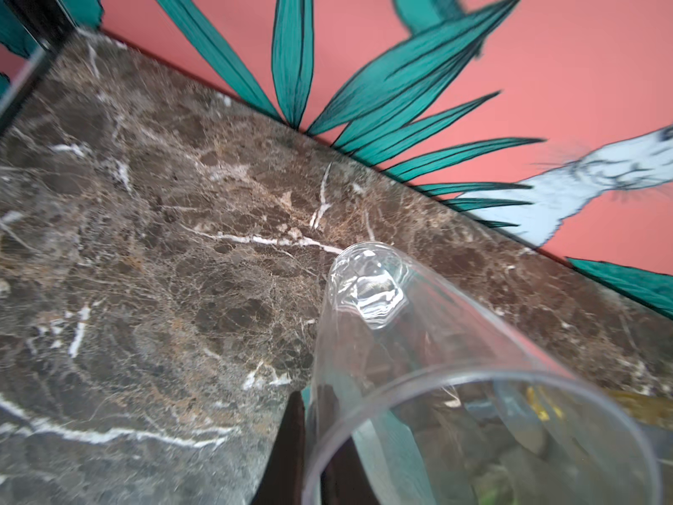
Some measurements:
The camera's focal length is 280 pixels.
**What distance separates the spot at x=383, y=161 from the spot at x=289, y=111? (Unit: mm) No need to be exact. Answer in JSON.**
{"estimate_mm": 116}

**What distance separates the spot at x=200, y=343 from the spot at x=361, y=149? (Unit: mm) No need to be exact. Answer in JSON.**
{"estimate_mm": 248}

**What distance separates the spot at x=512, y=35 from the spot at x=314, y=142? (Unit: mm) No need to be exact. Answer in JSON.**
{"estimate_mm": 182}

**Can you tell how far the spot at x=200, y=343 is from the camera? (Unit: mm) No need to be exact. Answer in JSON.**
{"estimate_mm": 248}

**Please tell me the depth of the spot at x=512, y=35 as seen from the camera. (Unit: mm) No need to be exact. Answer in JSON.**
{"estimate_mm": 181}

